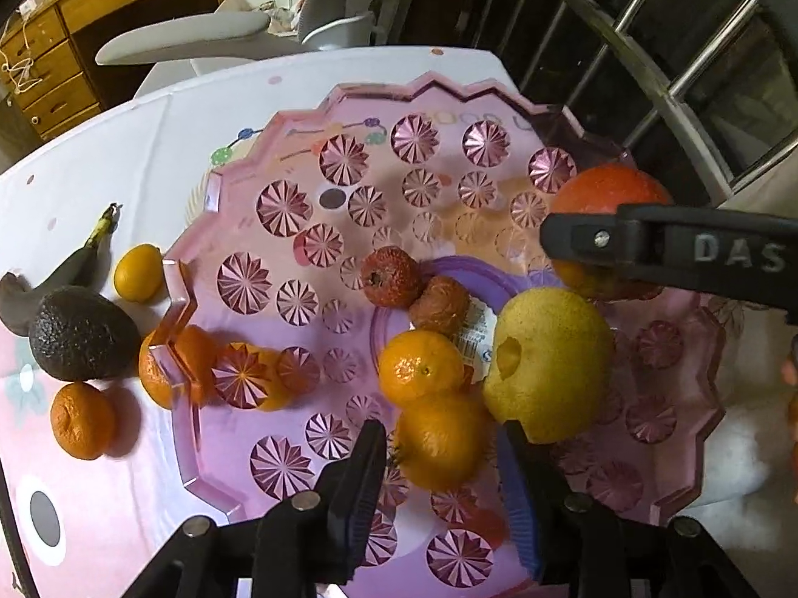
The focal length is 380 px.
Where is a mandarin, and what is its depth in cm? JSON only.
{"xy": [439, 443], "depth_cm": 15.2}
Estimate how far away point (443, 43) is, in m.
0.69
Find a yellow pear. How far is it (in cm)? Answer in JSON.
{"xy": [548, 364], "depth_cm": 14.8}
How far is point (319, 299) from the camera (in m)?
0.19
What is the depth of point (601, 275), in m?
0.14
